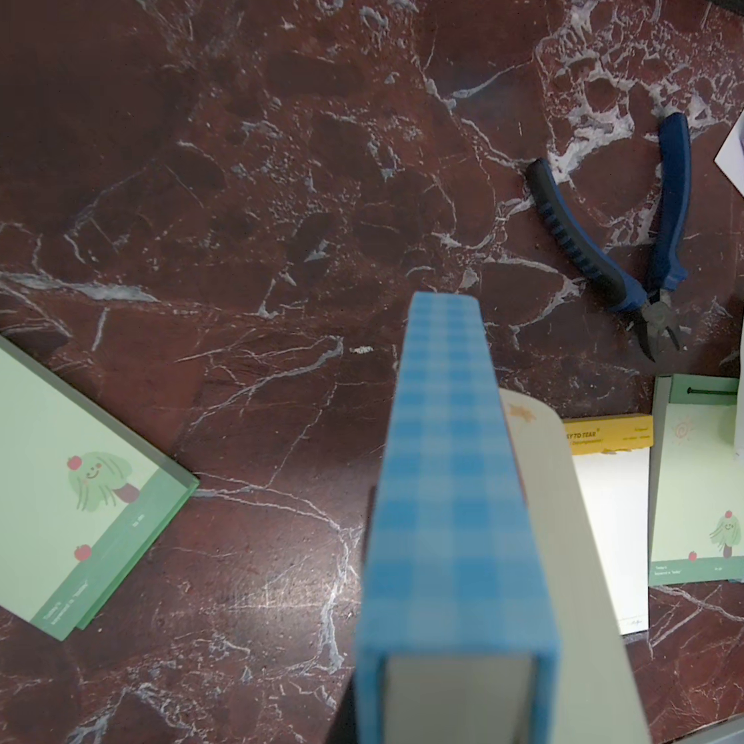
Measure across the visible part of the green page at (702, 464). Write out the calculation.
Actual size ~ 14.3 cm
Edge pixels: (700, 581), (705, 377)
Size in pixels = sqrt((705 - 700)**2 + (581 - 377)**2) = 204 px
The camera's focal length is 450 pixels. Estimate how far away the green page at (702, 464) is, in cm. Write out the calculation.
Distance = focal length * actual size / size in pixels = 450 * 14.3 / 204 = 31.5 cm
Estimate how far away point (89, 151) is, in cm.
22.1
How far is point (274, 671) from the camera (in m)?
0.265
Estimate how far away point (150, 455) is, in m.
0.229
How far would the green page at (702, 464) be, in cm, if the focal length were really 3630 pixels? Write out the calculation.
Distance = focal length * actual size / size in pixels = 3630 * 14.3 / 204 = 254.5 cm
